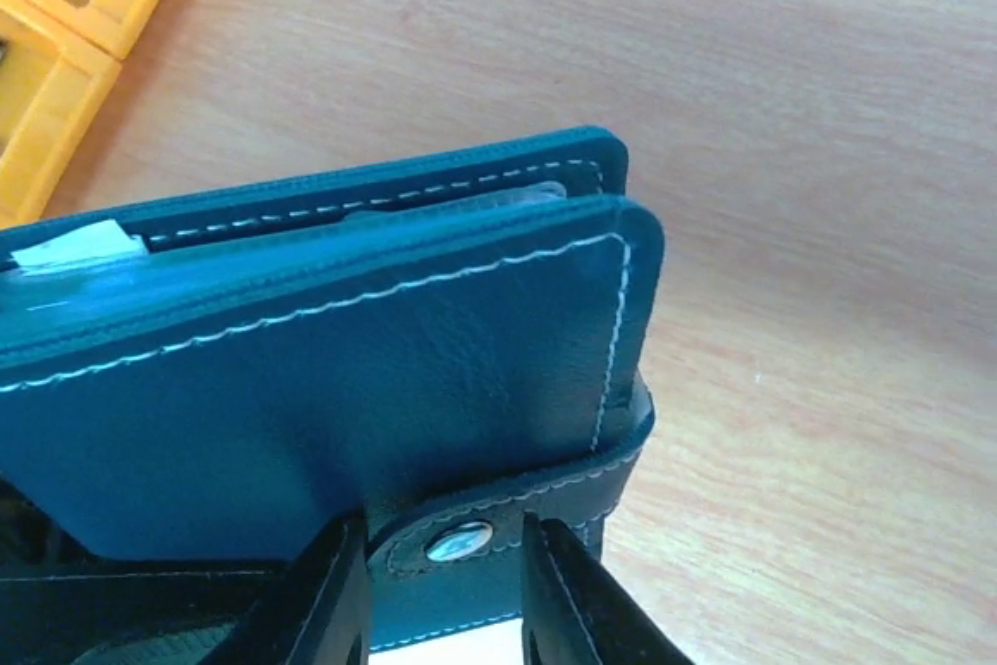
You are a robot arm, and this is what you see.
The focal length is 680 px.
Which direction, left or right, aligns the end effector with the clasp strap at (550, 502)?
Right.
